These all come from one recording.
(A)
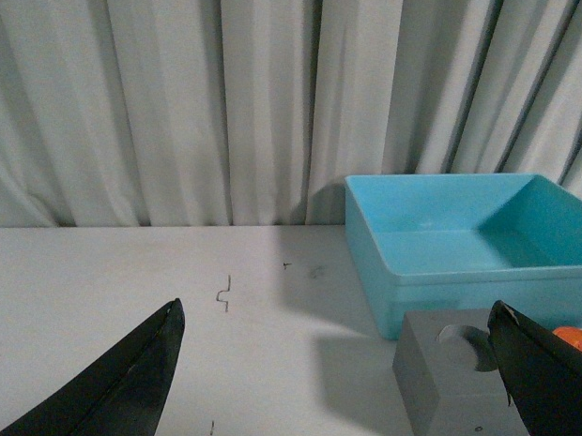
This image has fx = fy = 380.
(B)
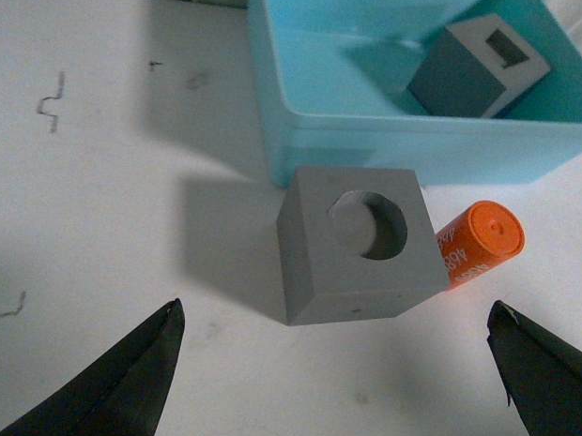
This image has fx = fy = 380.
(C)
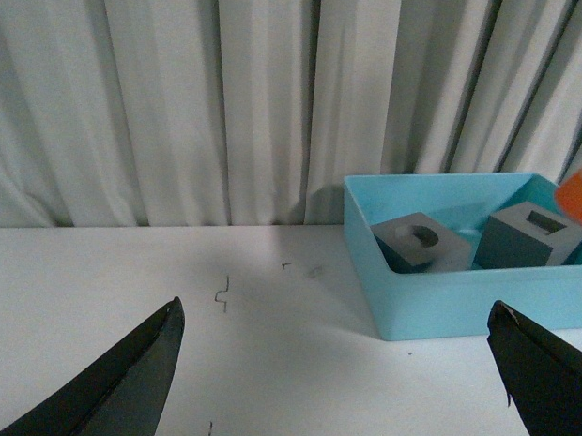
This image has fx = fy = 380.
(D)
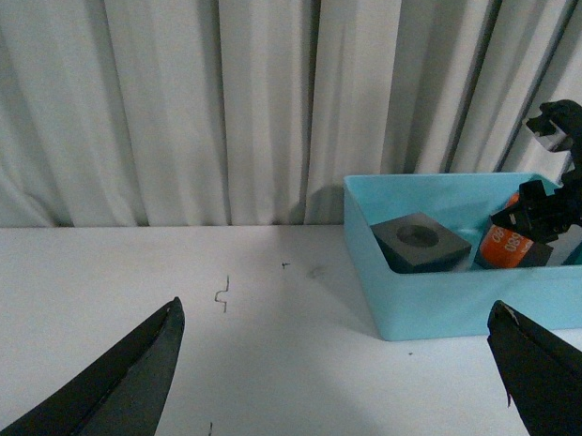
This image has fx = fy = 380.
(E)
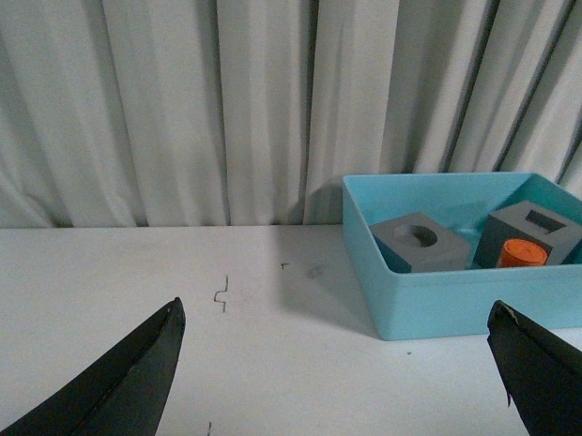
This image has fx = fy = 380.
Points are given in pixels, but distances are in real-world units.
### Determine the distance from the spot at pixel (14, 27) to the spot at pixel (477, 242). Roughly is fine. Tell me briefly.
About 684mm apart.

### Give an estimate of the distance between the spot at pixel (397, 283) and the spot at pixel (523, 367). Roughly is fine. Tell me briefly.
281mm or so.

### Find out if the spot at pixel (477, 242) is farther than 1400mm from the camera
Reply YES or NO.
NO

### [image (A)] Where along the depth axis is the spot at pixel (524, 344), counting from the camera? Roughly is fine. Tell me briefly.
84mm.

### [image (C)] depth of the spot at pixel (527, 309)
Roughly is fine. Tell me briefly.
Looks like 397mm.

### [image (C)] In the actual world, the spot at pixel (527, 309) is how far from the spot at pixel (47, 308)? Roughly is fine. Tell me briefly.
Around 558mm, point to point.

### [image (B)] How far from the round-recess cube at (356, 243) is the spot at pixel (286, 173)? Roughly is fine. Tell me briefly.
Approximately 99mm.

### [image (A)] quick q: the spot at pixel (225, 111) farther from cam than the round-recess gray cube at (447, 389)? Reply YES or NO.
YES

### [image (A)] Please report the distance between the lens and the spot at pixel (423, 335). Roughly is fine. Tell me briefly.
It's roughly 316mm from the lens.

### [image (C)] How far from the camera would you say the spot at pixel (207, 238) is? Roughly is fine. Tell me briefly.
589mm or so.

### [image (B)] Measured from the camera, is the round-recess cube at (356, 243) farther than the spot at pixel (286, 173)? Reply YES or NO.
NO

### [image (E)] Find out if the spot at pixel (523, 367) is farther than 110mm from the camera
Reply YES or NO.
NO

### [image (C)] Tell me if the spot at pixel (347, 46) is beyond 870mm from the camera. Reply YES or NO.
NO

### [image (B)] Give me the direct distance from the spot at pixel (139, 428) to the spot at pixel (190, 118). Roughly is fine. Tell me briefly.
That's roughly 312mm.

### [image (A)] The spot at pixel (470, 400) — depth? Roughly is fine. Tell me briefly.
Approximately 269mm.

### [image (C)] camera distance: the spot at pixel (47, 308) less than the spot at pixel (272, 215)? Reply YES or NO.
YES

